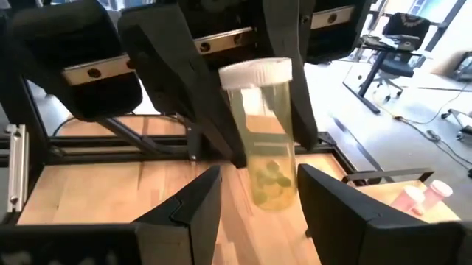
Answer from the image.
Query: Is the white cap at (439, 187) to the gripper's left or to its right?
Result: right
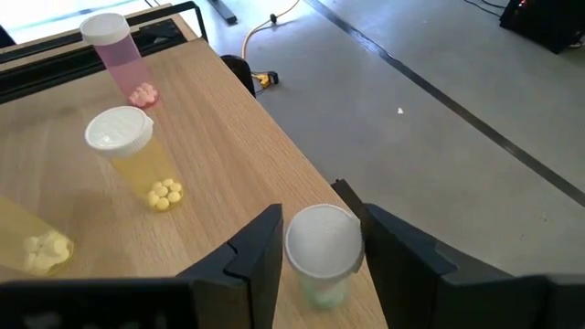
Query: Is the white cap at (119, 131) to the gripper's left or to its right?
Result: left
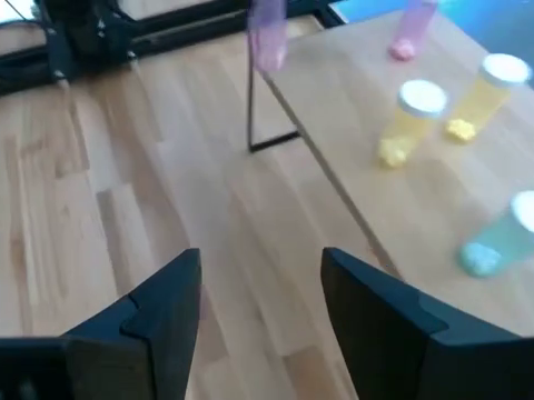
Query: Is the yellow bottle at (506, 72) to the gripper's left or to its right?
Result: right
